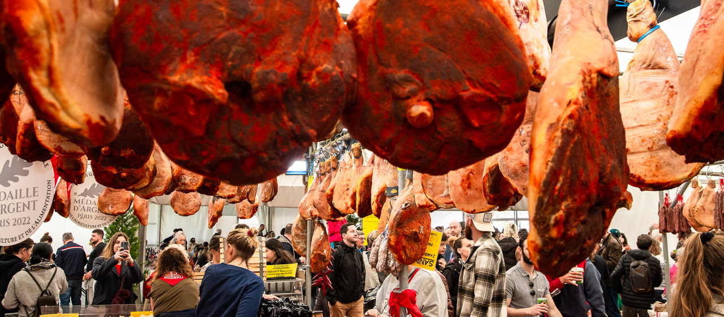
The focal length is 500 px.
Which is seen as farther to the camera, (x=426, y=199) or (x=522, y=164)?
(x=426, y=199)

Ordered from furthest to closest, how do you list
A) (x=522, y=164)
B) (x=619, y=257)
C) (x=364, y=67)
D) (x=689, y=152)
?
1. (x=619, y=257)
2. (x=522, y=164)
3. (x=689, y=152)
4. (x=364, y=67)

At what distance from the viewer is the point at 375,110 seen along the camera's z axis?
37.6 inches

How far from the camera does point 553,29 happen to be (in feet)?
9.14

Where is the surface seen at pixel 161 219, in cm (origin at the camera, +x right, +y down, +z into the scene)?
(-553, 168, 1372)

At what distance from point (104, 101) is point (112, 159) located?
871mm

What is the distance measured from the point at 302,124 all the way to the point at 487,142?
1.27 ft

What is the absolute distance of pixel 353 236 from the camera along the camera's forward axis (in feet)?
22.3

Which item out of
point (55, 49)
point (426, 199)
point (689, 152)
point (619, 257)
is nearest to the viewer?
point (55, 49)

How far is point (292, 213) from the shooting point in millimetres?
15906

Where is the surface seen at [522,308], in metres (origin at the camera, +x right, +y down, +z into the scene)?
(1.47, 1.37, 4.56)

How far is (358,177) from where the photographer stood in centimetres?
432

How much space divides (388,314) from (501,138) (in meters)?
3.51

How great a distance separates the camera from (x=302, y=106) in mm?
841

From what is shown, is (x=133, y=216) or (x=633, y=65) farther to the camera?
(x=133, y=216)

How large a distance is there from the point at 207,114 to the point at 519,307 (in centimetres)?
444

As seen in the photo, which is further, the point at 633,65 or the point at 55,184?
the point at 55,184

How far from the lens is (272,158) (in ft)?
2.71

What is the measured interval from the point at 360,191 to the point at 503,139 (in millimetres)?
2894

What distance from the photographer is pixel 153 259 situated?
388 inches

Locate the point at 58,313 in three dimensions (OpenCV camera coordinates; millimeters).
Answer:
(-2490, 1274, 4082)

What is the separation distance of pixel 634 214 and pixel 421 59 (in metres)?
11.4

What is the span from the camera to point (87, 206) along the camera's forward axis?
4062mm
